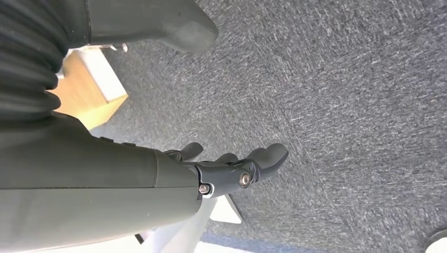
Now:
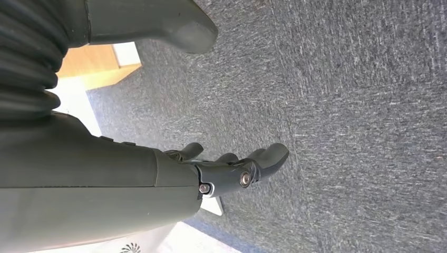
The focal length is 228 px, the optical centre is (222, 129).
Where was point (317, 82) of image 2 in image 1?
[298, 62]
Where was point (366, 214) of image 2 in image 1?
[381, 178]
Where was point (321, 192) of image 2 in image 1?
[332, 168]
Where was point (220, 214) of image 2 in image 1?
[240, 222]
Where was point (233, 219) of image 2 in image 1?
[254, 223]
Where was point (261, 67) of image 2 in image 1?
[242, 64]
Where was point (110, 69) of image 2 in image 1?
[99, 106]
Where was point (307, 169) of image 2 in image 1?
[312, 150]
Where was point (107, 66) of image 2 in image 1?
[95, 103]
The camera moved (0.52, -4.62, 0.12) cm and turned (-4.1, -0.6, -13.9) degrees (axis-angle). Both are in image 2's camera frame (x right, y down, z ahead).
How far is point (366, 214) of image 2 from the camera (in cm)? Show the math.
Same point in image 1: (381, 178)
Lens distortion: small
With the camera's turn undone = (381, 178) rotated by (4.1, 0.6, 13.9) degrees = (367, 198)
Parallax in y = 198 − 214 = -16 px
Pixels from centre = 198 − 129 = 69 px
Depth = (focal length × move down − pixels from centre × move ahead) ÷ parallax = (228 × (-4.62) − 69 × 0.12) ÷ (-16) = (-1053.36 − 8.28) ÷ (-16) = -1061.64 ÷ (-16) = 66.4 cm
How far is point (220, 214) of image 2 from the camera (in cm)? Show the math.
Same point in image 1: (240, 222)
Lens distortion: small
With the camera's turn undone = (240, 222) rotated by (4.1, 0.6, 13.9) degrees = (222, 205)
Parallax in y = 205 − 214 = -9 px, too small to triangulate
Estimated depth ≈ 122.5 cm
